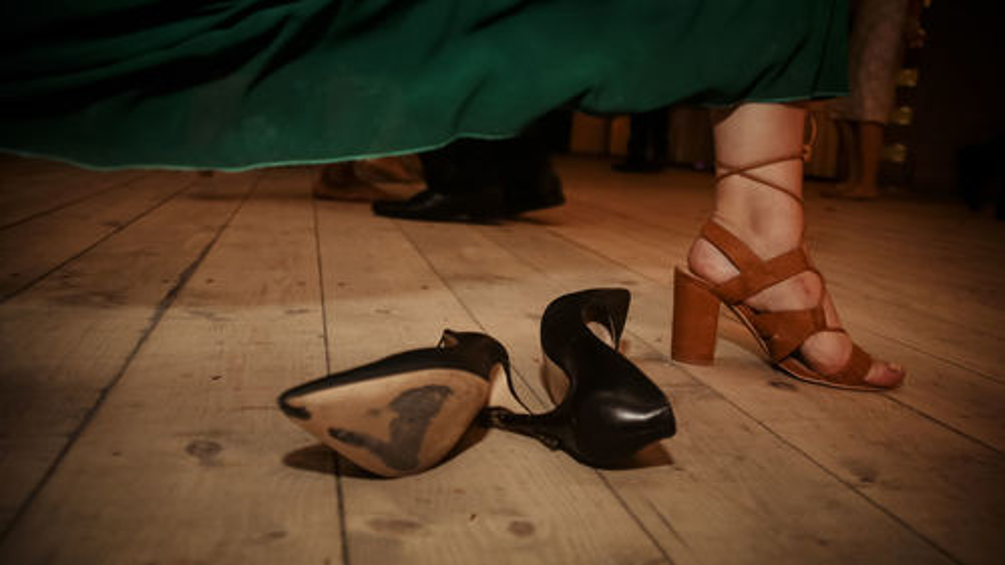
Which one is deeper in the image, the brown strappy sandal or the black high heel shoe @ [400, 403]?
the brown strappy sandal
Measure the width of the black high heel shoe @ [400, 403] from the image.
0.080 m
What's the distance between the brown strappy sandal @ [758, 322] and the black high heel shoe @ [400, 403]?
0.443 m
